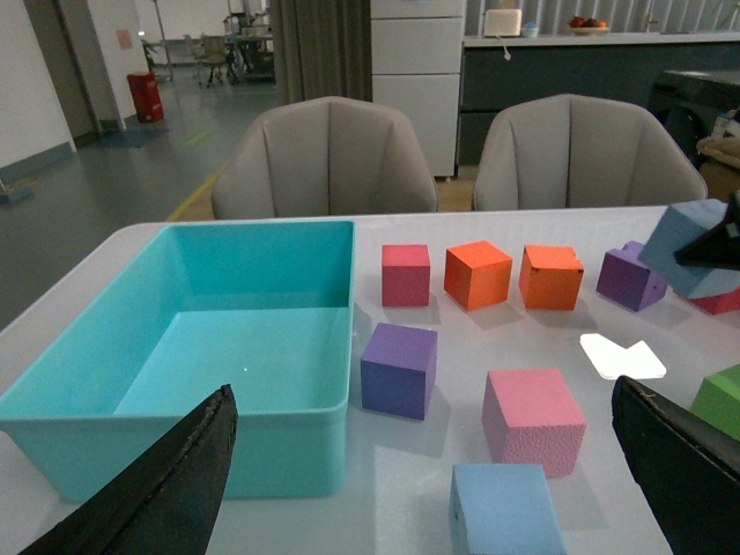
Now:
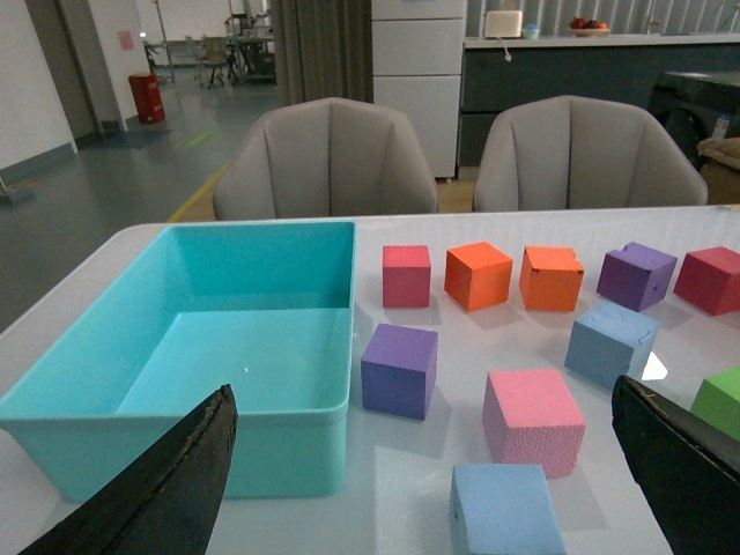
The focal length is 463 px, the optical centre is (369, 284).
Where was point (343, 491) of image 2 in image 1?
[343, 491]
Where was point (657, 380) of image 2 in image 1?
[657, 380]
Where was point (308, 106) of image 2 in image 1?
[307, 105]
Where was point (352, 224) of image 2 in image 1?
[351, 223]
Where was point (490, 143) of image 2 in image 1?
[490, 142]
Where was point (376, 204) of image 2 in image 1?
[375, 203]
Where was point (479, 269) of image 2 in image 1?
[478, 268]
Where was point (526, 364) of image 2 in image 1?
[526, 364]
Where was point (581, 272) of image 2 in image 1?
[580, 271]
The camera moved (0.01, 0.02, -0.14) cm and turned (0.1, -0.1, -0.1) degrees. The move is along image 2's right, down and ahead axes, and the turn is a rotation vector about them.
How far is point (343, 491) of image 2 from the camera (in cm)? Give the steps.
In image 1: (343, 491)
Lens distortion: small
Corrected for the turn = (343, 491) rotated by (-0.1, 0.1, 0.1) degrees = (343, 492)
Shift in y = 492 - 491 = 1 px, too small to triangulate
Estimated depth ≈ 36.3 cm
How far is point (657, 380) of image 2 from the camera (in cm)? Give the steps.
In image 1: (657, 380)
Lens distortion: small
Corrected for the turn = (657, 380) rotated by (-0.1, 0.1, 0.1) degrees = (658, 381)
Shift in x = 658 - 657 = 1 px, too small to triangulate
Estimated depth ≈ 46.2 cm
